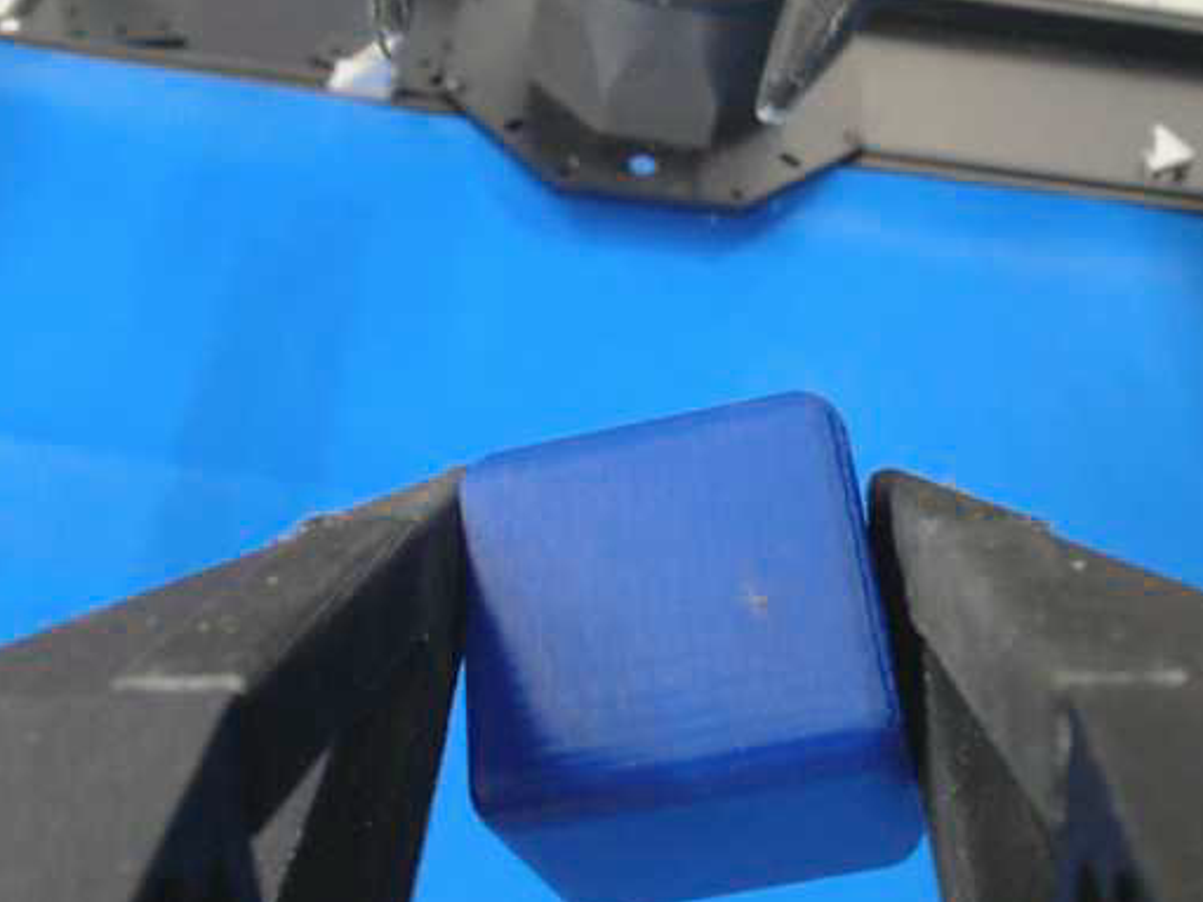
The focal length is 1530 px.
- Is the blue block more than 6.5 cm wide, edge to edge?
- nope
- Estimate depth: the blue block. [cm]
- 13.0 cm
